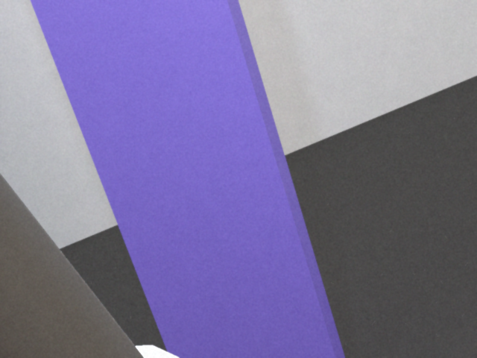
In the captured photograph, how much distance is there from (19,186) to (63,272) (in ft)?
7.36

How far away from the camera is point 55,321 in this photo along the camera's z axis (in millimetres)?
314

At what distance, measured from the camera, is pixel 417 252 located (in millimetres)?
2046

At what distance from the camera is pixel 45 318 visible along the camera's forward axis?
31.2 cm

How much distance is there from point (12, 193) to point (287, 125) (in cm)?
239.3

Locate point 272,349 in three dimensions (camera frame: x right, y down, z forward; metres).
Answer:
(0.052, 0.261, 1.459)

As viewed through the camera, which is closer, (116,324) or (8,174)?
(116,324)

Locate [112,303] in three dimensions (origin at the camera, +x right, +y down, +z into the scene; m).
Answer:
(-0.296, 0.292, 2.233)

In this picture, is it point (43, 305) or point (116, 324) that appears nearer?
point (43, 305)

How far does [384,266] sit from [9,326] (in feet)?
5.82

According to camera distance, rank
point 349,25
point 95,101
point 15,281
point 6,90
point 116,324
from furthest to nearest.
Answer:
point 349,25, point 6,90, point 95,101, point 116,324, point 15,281

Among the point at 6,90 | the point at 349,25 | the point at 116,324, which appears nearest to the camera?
the point at 116,324

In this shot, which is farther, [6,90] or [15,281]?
[6,90]

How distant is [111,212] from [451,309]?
1.10 metres

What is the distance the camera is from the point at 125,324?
2130 mm

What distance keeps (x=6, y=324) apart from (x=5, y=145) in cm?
221.8

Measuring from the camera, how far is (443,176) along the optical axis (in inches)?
91.46

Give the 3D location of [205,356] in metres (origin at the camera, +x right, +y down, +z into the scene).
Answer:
(-0.052, 0.278, 1.497)

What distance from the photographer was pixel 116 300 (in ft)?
7.35

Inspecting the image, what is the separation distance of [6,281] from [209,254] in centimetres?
110.4

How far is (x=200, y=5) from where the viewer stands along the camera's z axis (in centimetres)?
122.3

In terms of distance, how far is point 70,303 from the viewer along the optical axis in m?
0.32

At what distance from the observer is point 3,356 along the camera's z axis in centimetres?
31.4
